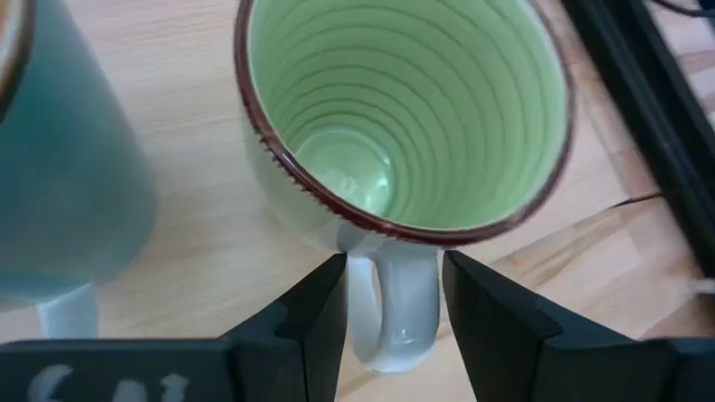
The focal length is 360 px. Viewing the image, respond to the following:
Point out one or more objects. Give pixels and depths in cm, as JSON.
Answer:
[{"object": "light green mug", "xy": [403, 101], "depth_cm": 14.8}]

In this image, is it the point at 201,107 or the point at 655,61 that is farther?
the point at 655,61

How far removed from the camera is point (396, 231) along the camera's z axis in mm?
81

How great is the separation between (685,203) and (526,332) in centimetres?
35.5

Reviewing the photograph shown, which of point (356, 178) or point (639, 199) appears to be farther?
point (639, 199)

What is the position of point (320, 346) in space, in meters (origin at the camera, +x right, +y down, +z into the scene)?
(-0.008, 0.027, 0.068)

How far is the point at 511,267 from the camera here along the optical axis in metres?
0.260

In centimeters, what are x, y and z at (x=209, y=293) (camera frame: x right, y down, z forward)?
(-6.6, 3.8, 15.7)

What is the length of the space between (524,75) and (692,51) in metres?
0.425

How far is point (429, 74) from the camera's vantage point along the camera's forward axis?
132 mm

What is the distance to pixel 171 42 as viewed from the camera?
7.39 inches

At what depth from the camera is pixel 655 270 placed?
297mm

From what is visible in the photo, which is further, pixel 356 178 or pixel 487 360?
pixel 356 178

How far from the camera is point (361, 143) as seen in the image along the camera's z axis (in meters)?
0.174

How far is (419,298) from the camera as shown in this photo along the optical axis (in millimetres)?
106

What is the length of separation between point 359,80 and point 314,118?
0.095 feet

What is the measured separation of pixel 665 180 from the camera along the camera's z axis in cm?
31.8

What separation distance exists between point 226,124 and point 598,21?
14.11 inches
